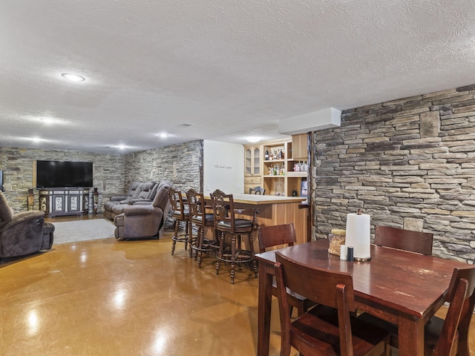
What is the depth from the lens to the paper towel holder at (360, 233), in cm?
172.1
